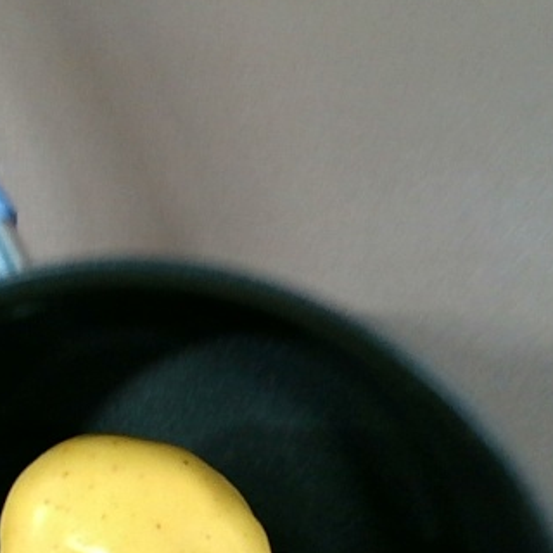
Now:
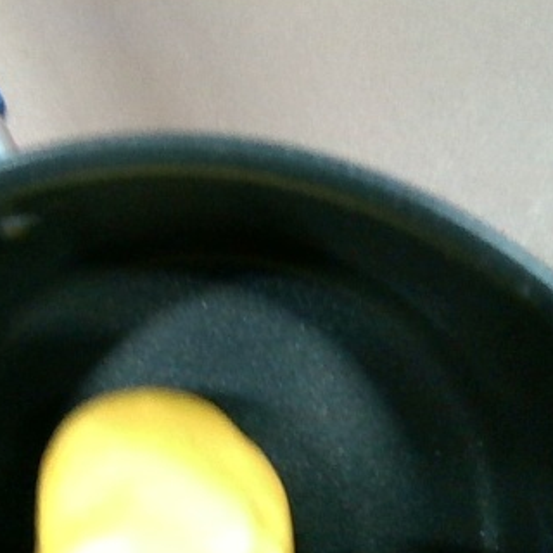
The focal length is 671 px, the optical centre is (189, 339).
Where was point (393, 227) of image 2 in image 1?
[317, 328]
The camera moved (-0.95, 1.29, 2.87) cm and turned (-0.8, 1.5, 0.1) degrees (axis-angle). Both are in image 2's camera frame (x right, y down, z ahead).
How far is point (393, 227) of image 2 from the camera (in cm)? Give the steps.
In image 1: (317, 328)
Lens distortion: small
With the camera's turn undone = (317, 328) rotated by (0.8, -1.5, -0.1) degrees = (299, 318)
Disparity in x = 299 - 393 = -94 px
Pixels from centre = 299 - 189 = 110 px
Depth = (focal length · move right - pixels from centre · move ahead) / disparity = (671 · (-0.95) - 110 · 2.87) / (-94) = (-637.45 - 315.7) / (-94) = -953.15 / (-94) = 10.1 cm
